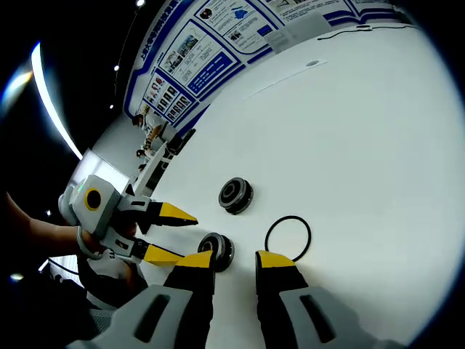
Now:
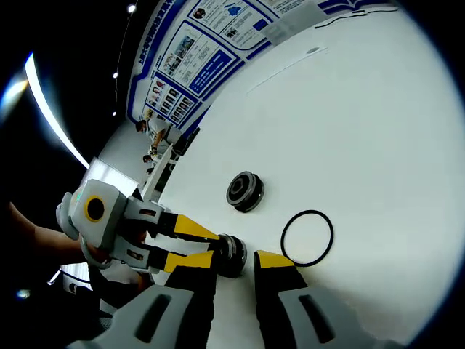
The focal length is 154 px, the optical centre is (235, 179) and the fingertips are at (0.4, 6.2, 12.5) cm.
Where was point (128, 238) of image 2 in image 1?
[118, 231]
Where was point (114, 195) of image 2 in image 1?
[110, 190]
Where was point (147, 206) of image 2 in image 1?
[138, 199]
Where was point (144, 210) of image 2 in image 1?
[136, 202]
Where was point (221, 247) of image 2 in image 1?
[213, 244]
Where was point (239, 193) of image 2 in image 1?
[230, 196]
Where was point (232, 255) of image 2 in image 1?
[221, 253]
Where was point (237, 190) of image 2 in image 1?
[229, 194]
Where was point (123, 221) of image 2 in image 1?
[117, 213]
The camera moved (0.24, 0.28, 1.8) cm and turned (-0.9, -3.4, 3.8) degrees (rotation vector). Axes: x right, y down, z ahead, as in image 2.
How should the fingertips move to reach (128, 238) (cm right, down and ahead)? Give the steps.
Match in image 1: (118, 231)
Lens distortion: too large to triangulate
Depth ≈ 13.8 cm
Right of the camera ≈ -12.5 cm
Down from the camera ≈ 6.9 cm
Offset = (right, down, depth) - fingertips = (-12.5, 6.9, 13.8) - (0.4, 6.2, 12.5) = (-12.9, 0.7, 1.3) cm
If I closed now, would that point be between the fingertips? no
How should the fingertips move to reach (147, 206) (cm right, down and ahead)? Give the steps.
Match in image 1: (138, 199)
Lens distortion: too large to triangulate
Depth ≈ 15.6 cm
Right of the camera ≈ -10.3 cm
Down from the camera ≈ 3.1 cm
Offset = (right, down, depth) - fingertips = (-10.3, 3.1, 15.6) - (0.4, 6.2, 12.5) = (-10.7, -3.1, 3.1) cm
If I closed now, would that point be between the fingertips? no
